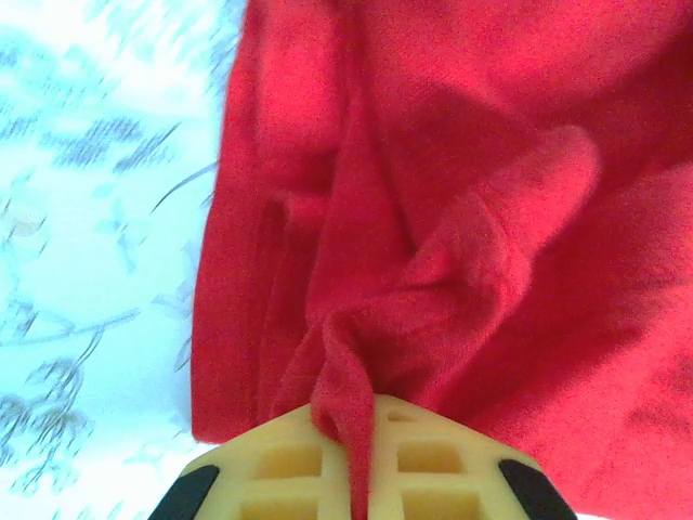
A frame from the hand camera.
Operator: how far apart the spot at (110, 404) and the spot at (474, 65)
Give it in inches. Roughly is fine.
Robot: Roughly 6 inches.
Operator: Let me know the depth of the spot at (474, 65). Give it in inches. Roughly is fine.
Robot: Roughly 5 inches.
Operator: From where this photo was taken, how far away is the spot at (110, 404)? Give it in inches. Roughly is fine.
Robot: Roughly 5 inches.
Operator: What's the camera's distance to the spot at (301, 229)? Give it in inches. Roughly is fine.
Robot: Roughly 5 inches.
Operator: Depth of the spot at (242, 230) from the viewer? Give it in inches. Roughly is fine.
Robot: Roughly 5 inches.
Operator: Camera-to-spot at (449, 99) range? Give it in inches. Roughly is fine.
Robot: Roughly 5 inches.
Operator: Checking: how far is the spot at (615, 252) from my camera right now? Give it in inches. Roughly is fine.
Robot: Roughly 4 inches.
